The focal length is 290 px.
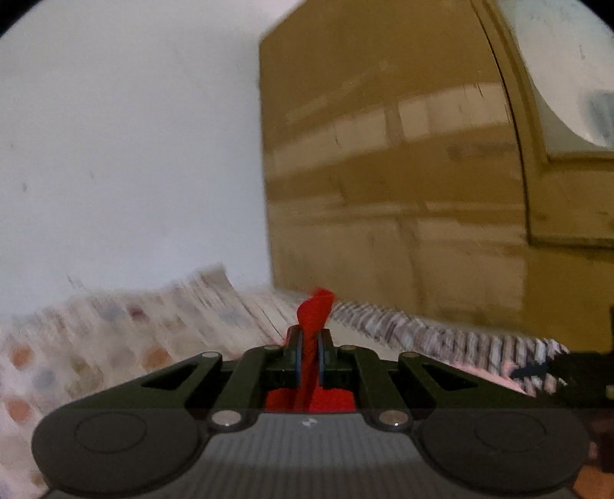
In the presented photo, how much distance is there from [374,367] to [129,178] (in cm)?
148.1

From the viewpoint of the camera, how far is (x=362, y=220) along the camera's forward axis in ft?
3.57

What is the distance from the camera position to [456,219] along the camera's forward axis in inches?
30.90

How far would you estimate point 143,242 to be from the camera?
48.34 inches

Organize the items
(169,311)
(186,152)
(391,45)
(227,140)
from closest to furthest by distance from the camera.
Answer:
(169,311), (391,45), (186,152), (227,140)

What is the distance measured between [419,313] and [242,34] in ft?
6.51

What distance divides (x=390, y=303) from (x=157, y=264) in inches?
43.32

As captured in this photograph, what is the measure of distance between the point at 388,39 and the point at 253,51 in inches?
43.73

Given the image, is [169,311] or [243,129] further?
[243,129]

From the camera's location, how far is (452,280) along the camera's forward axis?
826 millimetres

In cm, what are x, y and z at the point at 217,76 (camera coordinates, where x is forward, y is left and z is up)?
(136.2, 56.0, 114.4)

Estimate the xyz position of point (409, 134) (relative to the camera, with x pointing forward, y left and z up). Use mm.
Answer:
(853, -337, 452)

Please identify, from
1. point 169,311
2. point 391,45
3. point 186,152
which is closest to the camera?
point 169,311

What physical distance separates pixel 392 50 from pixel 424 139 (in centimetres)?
39.9

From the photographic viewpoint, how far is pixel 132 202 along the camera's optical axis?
1176mm

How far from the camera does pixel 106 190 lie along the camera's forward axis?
1.08 metres

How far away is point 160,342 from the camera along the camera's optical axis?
0.49 metres

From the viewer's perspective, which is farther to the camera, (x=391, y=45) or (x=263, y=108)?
(x=263, y=108)

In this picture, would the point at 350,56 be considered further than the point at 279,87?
No

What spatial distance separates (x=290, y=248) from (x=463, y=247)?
0.92 m

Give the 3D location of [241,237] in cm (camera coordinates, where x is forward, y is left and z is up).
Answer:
(156.2, 38.5, 16.8)

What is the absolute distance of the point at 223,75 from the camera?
138.5cm

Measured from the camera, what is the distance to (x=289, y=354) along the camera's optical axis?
10.9 cm
